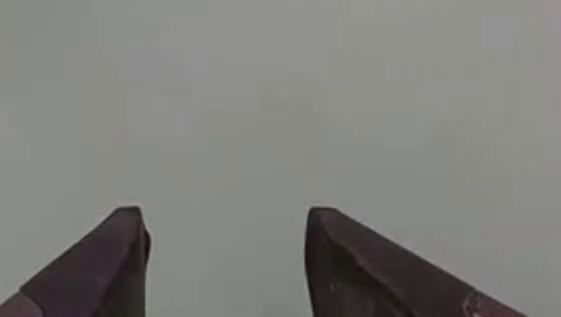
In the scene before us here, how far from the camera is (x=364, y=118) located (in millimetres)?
197

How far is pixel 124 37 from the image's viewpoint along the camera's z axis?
0.727 feet

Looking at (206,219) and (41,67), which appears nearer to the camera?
(206,219)

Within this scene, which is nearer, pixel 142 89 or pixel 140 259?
pixel 140 259

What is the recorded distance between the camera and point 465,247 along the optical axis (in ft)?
0.573

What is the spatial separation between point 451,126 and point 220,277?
0.254ft

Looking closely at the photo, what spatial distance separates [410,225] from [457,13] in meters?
0.077

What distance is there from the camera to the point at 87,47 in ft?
0.723

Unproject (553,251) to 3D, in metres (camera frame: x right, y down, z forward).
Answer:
(0.065, 0.022, 0.173)

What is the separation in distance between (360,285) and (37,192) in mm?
133

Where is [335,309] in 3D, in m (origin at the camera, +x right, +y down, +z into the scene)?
(0.007, 0.021, 0.095)

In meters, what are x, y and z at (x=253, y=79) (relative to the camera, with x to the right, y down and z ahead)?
(-0.010, -0.025, 0.207)

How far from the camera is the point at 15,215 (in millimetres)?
186

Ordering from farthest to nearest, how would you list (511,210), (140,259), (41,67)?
(41,67) > (511,210) > (140,259)

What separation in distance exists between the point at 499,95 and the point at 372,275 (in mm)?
130

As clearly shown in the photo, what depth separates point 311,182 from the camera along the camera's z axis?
7.35 inches

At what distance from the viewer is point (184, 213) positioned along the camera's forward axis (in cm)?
18.4

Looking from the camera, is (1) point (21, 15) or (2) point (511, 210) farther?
(1) point (21, 15)

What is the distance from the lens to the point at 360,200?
0.600 feet

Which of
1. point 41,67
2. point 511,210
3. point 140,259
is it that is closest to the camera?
point 140,259

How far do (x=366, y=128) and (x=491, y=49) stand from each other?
1.84 inches

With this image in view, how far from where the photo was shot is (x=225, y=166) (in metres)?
0.191
